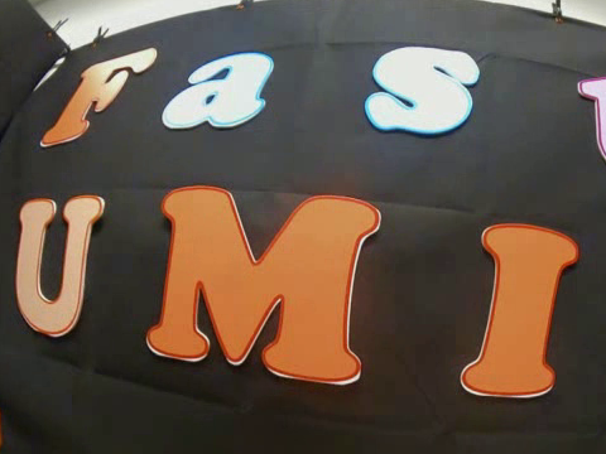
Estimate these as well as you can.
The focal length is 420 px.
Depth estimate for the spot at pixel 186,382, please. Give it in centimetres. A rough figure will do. Roughly 61 cm from the viewpoint.
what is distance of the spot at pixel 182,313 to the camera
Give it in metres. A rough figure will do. It's roughly 0.63 m from the lens.
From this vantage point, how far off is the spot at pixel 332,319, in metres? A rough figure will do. Around 0.57 m.
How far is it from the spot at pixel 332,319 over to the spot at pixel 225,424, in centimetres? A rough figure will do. Roughly 27 cm in a straight line.
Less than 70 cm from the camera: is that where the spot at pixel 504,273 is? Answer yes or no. Yes
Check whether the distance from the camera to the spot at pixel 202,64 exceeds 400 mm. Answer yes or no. Yes
